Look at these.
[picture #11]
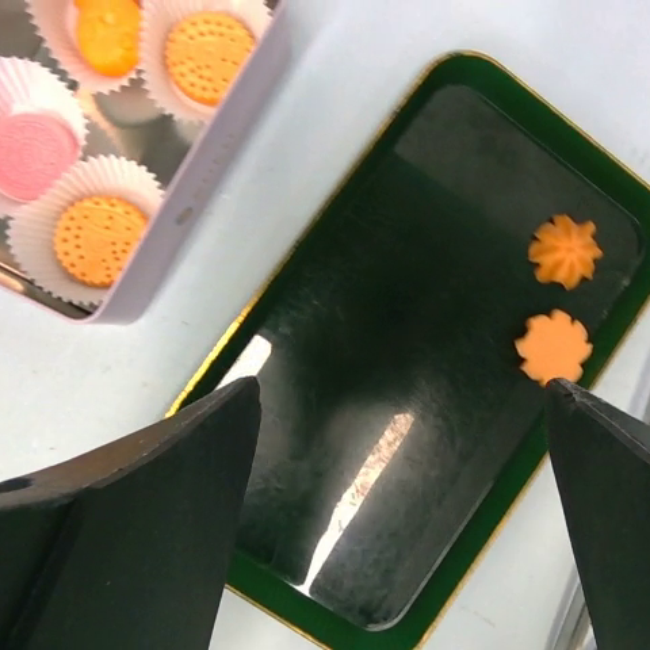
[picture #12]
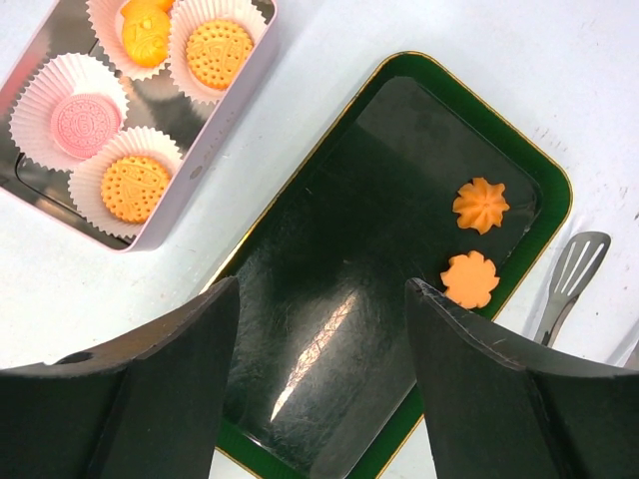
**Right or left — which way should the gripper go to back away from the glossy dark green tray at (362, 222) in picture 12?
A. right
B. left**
B

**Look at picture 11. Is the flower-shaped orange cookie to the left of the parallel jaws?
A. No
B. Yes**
A

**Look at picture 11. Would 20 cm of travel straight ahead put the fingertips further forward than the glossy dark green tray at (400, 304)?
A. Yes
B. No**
A

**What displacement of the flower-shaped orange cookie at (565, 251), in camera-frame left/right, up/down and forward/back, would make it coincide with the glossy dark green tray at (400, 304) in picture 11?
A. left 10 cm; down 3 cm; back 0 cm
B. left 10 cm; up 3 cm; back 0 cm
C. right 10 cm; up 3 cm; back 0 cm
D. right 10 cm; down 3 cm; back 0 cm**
A

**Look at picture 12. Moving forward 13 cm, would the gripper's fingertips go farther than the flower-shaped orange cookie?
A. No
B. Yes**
B

